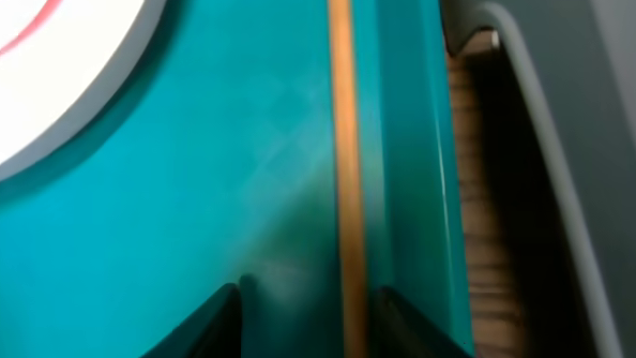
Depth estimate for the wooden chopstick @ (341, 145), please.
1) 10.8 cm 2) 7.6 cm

1) 10.8 cm

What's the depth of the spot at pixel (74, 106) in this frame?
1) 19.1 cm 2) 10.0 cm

2) 10.0 cm

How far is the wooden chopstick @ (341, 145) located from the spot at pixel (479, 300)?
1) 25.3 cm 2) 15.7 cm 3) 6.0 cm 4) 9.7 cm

3) 6.0 cm

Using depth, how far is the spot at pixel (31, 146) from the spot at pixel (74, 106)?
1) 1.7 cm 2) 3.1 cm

1) 1.7 cm

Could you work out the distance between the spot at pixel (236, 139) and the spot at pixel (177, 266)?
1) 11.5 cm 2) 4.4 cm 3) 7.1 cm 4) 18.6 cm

2) 4.4 cm

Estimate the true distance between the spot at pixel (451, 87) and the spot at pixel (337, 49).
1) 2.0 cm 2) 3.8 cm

2) 3.8 cm

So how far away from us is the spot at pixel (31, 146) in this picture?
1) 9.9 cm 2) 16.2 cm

1) 9.9 cm

